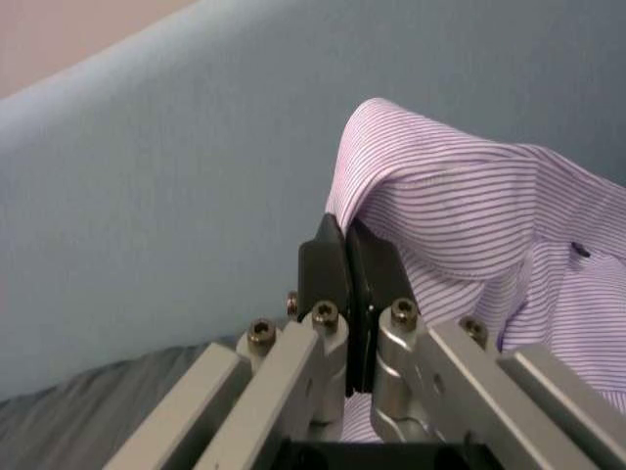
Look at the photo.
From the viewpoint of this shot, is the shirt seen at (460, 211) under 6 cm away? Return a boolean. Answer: False
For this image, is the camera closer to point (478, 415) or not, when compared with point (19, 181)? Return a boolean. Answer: True
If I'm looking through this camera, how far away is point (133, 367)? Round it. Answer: About 58 cm
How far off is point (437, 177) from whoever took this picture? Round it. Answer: About 13 cm
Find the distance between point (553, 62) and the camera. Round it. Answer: About 39 cm
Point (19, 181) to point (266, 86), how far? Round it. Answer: About 38 cm
